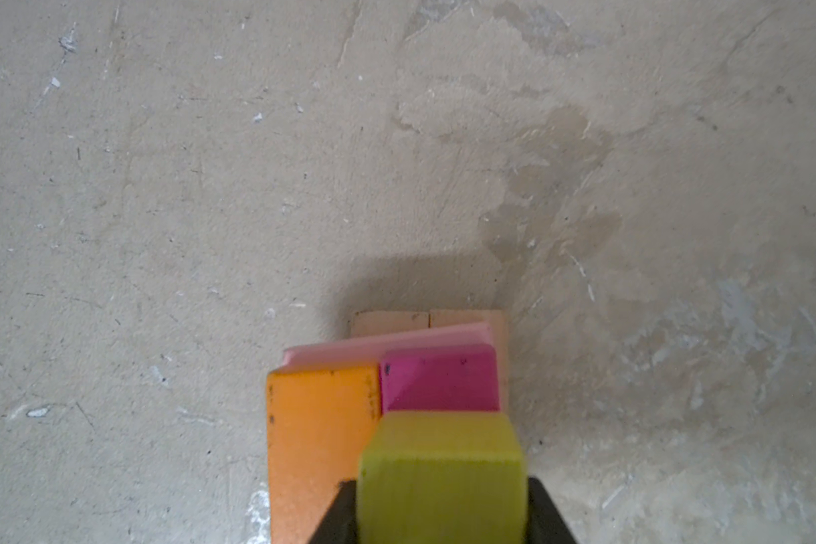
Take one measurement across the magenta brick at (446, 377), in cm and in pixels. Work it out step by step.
Actual size ~ 2.9 cm
Edges: (380, 378), (497, 377)
Size in the image = sqrt((497 - 380)**2 + (378 - 377)**2) = 117 px
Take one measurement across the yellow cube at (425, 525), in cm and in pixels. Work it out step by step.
Actual size ~ 2.9 cm
Edges: (358, 525), (525, 526)
Size in the image = sqrt((525 - 358)**2 + (526 - 525)**2) = 167 px
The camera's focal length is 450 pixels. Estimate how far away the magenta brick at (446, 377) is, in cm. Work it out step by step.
Depth = focal length * actual size / size in the image = 450 * 2.9 / 117 = 11.2 cm
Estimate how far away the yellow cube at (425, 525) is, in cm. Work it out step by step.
Depth = focal length * actual size / size in the image = 450 * 2.9 / 167 = 7.8 cm
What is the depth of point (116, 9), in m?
0.171
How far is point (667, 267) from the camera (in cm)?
15.6
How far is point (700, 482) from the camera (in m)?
0.149
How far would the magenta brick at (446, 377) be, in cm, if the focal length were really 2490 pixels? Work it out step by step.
Depth = focal length * actual size / size in the image = 2490 * 2.9 / 117 = 61.7 cm
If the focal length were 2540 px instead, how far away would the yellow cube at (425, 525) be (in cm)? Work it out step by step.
Depth = focal length * actual size / size in the image = 2540 * 2.9 / 167 = 44.1 cm
